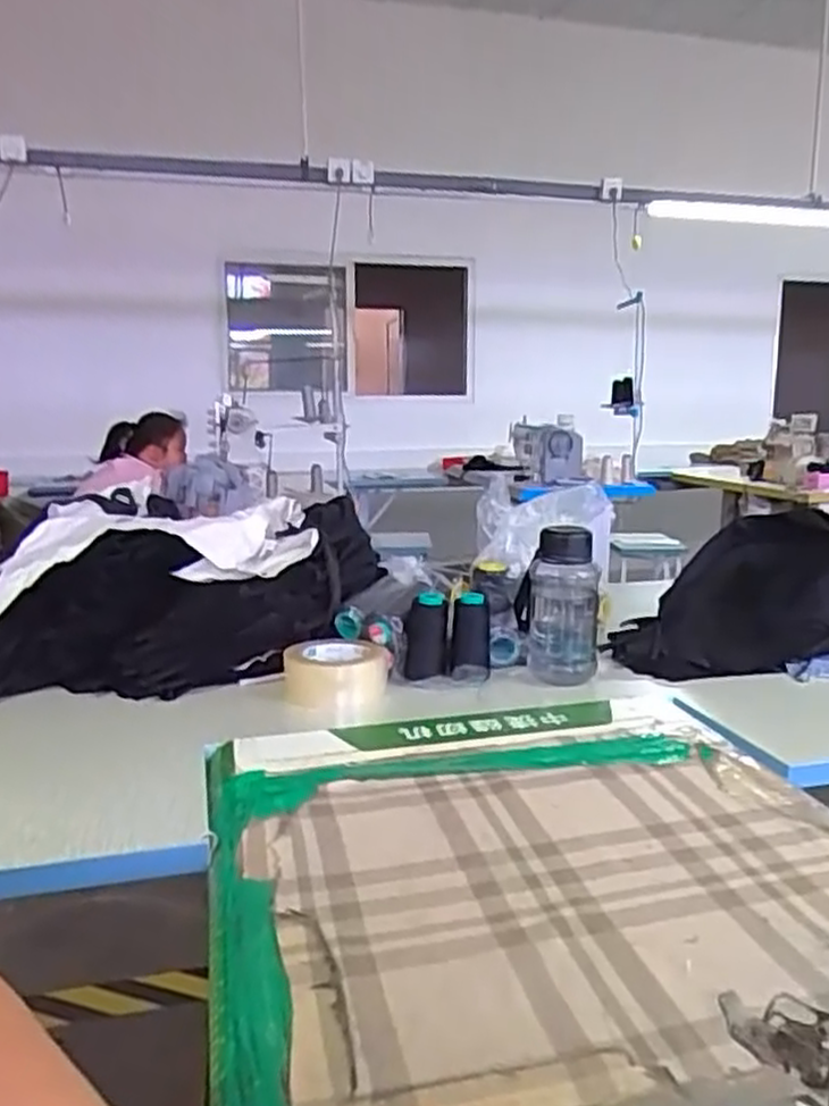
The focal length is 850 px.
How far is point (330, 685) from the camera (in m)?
1.01
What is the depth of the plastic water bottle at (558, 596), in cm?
109.5
